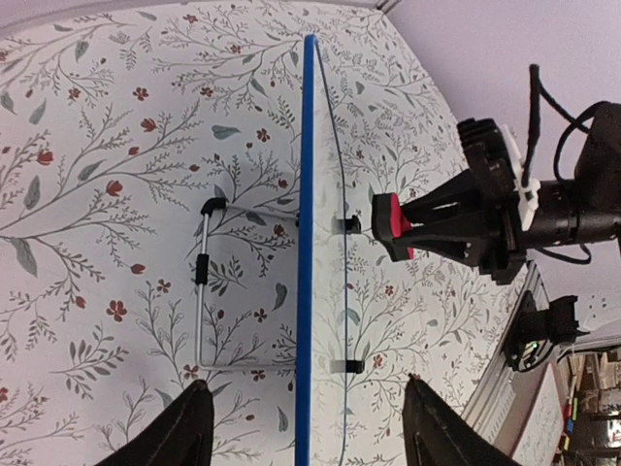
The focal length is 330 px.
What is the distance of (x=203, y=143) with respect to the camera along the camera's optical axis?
0.32m

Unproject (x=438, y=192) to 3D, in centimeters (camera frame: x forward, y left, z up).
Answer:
(25.4, -10.6, 2.9)

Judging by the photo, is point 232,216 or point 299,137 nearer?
point 232,216

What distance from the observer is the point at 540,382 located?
57.9 centimetres

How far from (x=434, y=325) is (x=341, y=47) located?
1.508 ft

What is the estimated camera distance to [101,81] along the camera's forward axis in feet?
0.88

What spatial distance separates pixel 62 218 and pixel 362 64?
0.49 m

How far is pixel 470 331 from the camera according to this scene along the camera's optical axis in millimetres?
466

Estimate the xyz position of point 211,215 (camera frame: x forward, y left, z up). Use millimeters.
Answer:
(293, 88, 12)

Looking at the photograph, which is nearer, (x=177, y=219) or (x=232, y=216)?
(x=177, y=219)

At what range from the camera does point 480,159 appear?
0.545ft

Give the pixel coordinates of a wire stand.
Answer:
(202, 269)

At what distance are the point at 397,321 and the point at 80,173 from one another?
0.38m

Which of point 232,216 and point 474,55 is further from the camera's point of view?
point 474,55

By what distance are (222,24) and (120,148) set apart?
233 mm

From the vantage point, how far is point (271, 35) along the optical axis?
0.41 m

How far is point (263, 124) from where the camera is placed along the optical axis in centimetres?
36.2

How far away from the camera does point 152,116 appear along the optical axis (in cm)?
29.2
